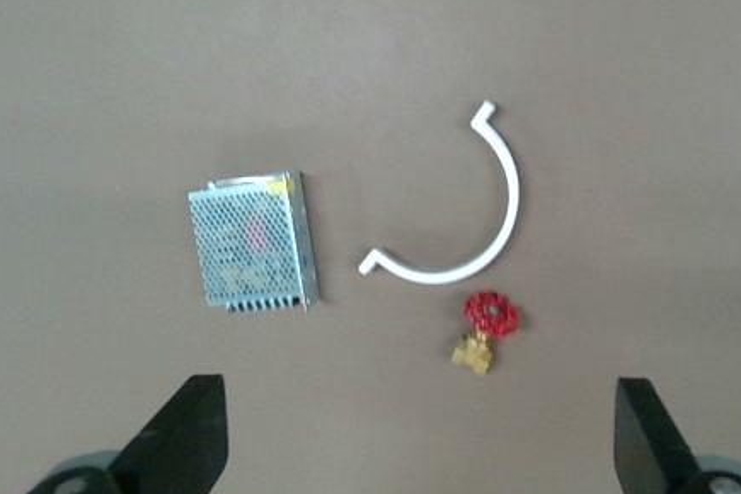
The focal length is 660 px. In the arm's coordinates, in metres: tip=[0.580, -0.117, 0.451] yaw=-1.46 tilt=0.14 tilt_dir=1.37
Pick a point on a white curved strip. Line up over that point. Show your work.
White curved strip: at (481, 123)
Where the gripper would land: (516, 210)
Gap right in the picture ≈ -0.031 m
Gap up in the picture ≈ 0.078 m
Picture right, in the arm's axes = (cos(yaw), sin(yaw)) = (cos(-1.46), sin(-1.46)) = (0.111, -0.994)
Picture up, in the arm's axes = (-sin(yaw), cos(yaw)) = (0.994, 0.111)
Move = gap right · picture right + gap up · picture up = -0.031 · (0.111, -0.994) + 0.078 · (0.994, 0.111) = (0.074, 0.039) m
Target = tip + move = (0.580, -0.117) + (0.074, 0.039) = (0.654, -0.078) m
Distance to move = √(0.074² + 0.039²) = 0.084 m
Lined up already (within 0.02 m)? 0.084 ≥ 0.02, so no
